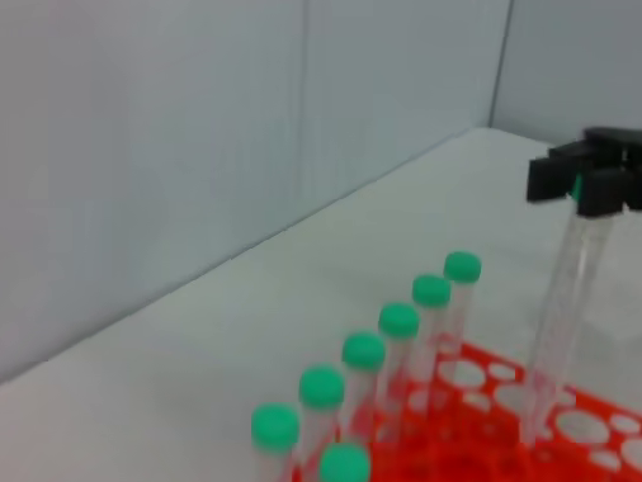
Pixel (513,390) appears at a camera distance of 0.46 metres.
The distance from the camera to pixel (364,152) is 0.78 metres.
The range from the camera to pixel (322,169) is 0.73 metres.
